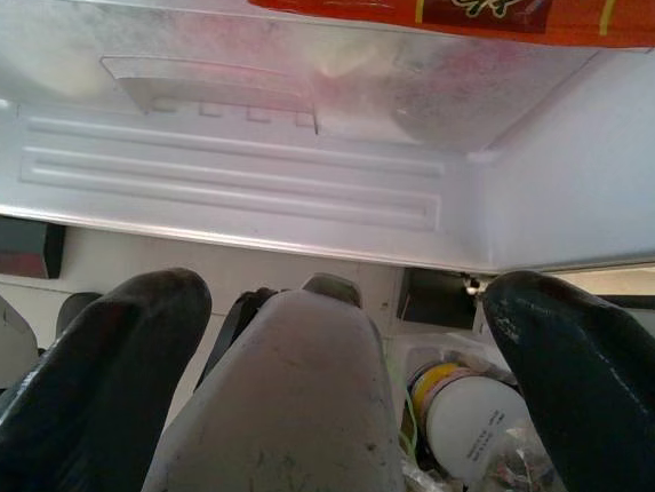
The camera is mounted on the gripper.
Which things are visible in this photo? The photo shows an orange packet, a white molded surface with a translucent panel, dark gripper fingers, a pale floor, and a container holding round items and clear plastic.
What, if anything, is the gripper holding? Nothing appears to be held.
What's the camera's distance to the point at pixel (x=234, y=175)? About 47.7 cm.
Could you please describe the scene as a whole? The view looks down past two dark gripper fingers and a pale grey central part toward a white molded compartment with a cloudy translucent panel. Part of an orange packet appears along the top edge. Below, there is a light floor and a container with round items and clear plastic.
